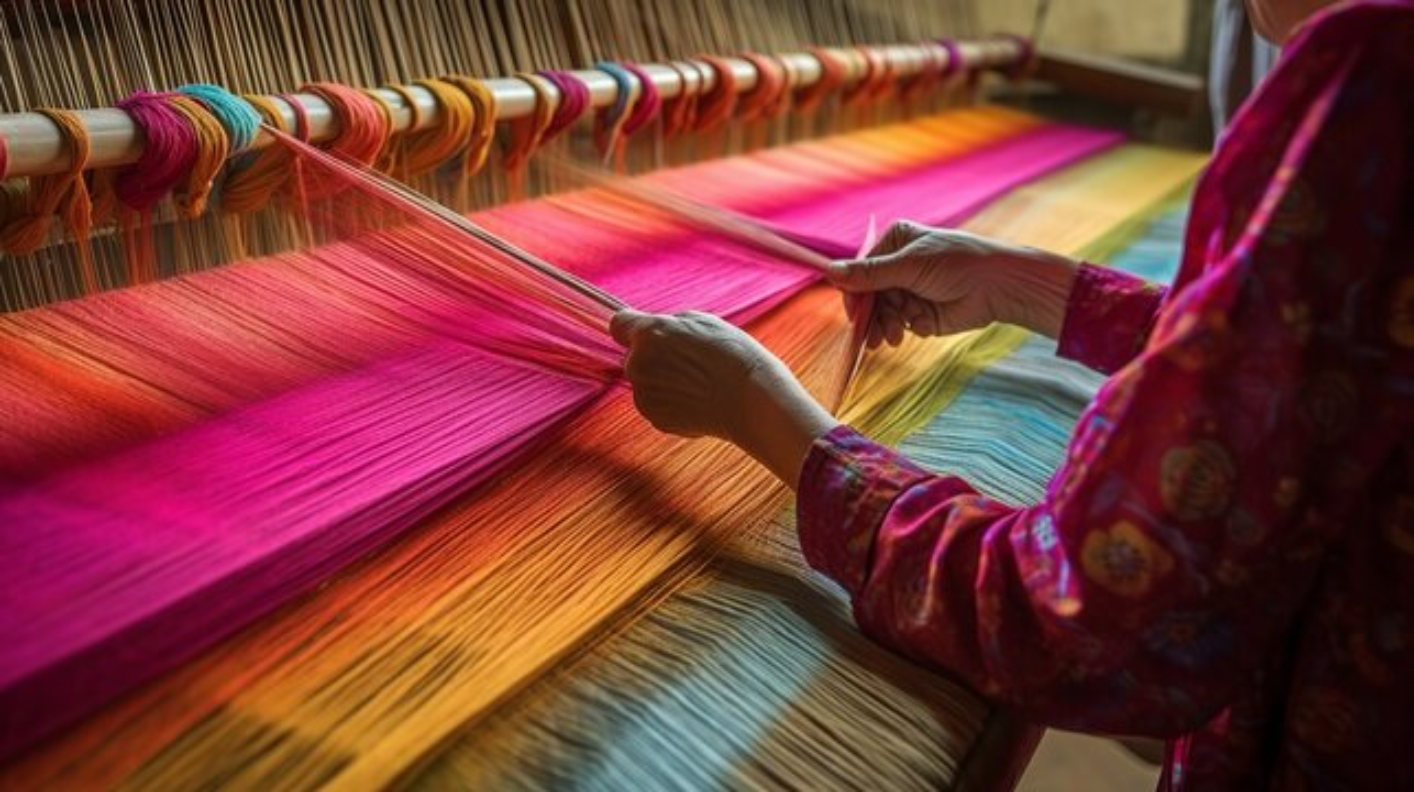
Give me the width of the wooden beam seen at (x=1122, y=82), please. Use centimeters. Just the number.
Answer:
6.4
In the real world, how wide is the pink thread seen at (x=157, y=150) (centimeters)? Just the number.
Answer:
4.0
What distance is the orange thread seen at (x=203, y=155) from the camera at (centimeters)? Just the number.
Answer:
155.6
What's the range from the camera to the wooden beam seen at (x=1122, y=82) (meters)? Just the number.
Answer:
3.114
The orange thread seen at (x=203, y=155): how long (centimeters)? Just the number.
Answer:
8.7
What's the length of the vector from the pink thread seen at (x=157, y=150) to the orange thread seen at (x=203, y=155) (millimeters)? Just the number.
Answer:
40
